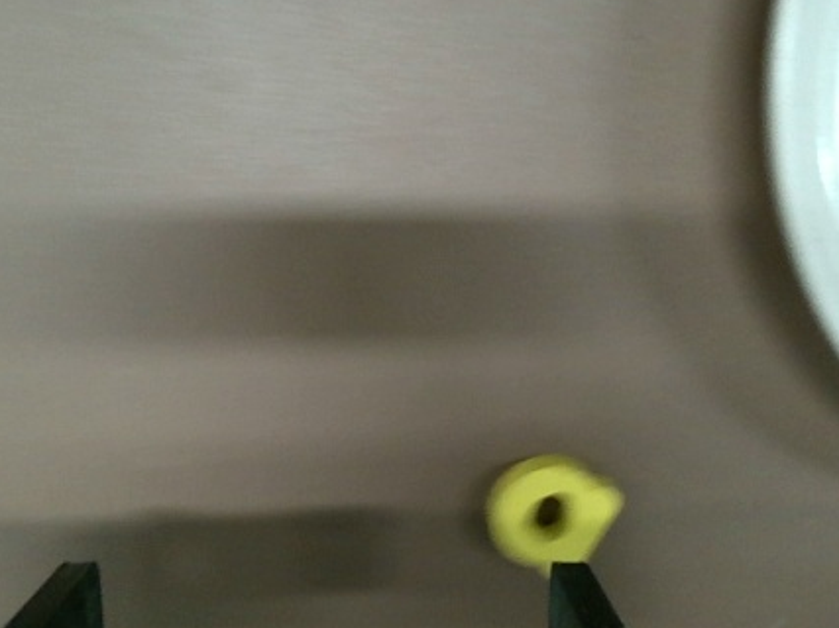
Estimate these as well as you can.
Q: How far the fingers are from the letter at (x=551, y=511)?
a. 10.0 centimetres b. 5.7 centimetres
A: b.
